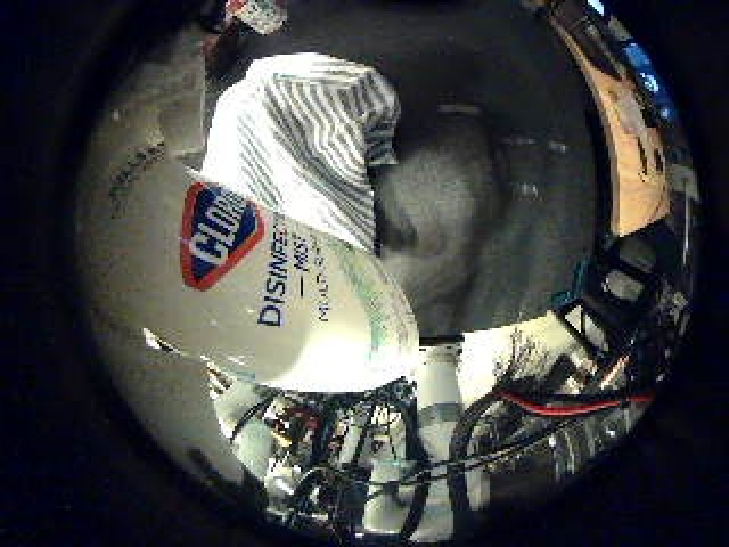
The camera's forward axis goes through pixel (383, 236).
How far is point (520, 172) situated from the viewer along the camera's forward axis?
0.586ft

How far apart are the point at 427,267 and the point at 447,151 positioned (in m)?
0.15

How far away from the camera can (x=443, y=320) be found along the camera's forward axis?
23.1 cm

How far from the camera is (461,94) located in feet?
0.55

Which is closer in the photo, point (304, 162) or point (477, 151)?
point (304, 162)

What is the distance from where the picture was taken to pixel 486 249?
204mm

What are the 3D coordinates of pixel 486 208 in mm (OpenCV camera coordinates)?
(122, -28, 194)

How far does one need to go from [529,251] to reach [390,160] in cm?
22.3

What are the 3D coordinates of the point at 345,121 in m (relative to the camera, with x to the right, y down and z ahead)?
(-0.036, -0.091, 0.125)

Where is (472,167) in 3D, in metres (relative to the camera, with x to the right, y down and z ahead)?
(0.102, -0.076, 0.187)

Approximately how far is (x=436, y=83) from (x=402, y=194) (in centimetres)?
15.4

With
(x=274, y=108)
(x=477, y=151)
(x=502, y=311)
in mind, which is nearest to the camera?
(x=274, y=108)

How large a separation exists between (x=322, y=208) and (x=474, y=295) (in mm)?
226

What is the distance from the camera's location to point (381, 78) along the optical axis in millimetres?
127

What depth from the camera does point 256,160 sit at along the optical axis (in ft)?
0.58

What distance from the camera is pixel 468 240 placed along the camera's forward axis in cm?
20.4

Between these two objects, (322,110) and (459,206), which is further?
(459,206)

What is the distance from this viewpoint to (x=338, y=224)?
168mm

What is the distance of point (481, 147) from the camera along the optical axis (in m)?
0.18

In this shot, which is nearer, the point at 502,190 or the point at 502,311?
the point at 502,190

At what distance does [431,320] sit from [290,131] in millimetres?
292

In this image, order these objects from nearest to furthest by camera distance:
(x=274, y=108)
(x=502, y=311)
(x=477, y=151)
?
(x=274, y=108) < (x=477, y=151) < (x=502, y=311)

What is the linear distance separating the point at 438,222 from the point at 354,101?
0.16m
